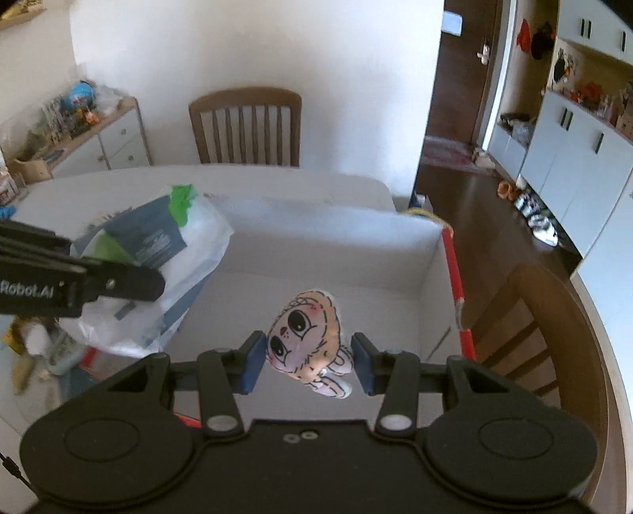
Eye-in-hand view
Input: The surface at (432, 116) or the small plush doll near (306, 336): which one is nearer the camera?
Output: small plush doll near (306, 336)
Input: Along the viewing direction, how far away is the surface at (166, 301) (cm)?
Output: 15.0
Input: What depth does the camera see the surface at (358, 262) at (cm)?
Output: 33.1
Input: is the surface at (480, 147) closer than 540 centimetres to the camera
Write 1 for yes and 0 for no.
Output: 1
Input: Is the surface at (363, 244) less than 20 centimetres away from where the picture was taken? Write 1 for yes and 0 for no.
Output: 0
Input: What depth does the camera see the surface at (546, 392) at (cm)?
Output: 31.2
